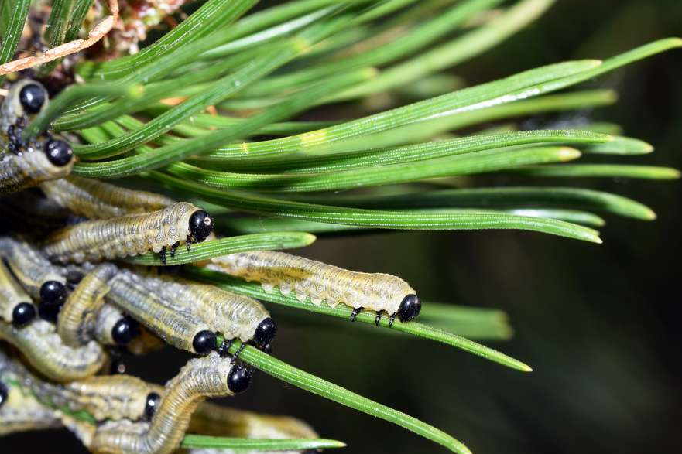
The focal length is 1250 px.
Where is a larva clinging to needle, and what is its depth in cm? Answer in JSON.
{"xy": [323, 281], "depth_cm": 10.5}
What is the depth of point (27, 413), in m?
0.117
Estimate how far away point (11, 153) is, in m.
0.099
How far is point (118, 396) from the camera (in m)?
0.110
